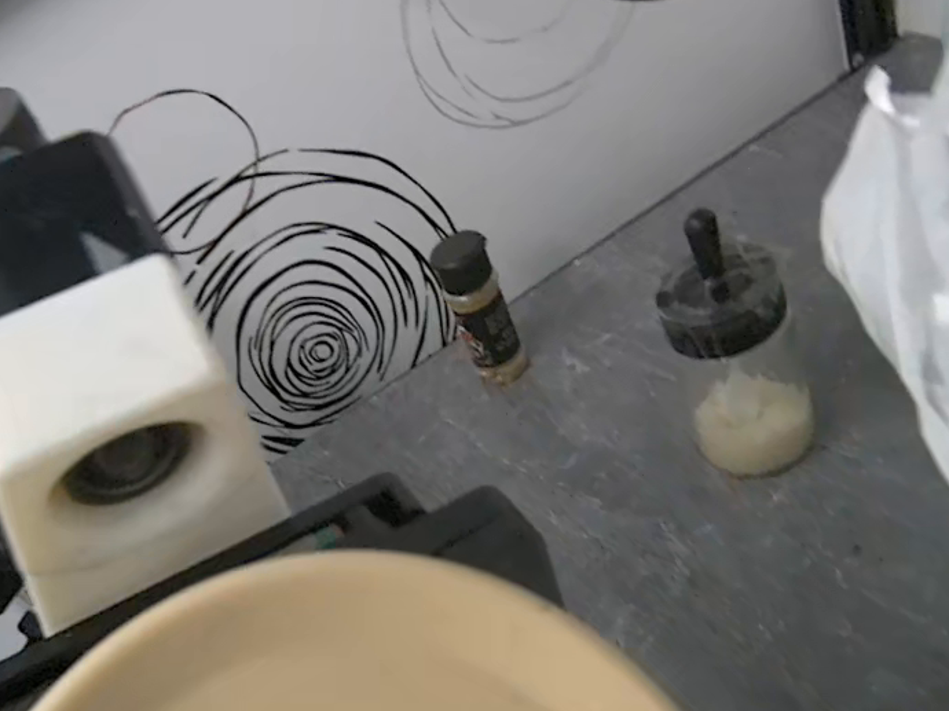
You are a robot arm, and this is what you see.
The small dark black-capped bottle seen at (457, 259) doesn't move. Which way, right or left, does the jar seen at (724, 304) need to travel in the image to reach it? Format: JSON
Answer:
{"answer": "left"}
I'm curious, is the jar wider than 0.07 m? Format: JSON
Answer:
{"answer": false}
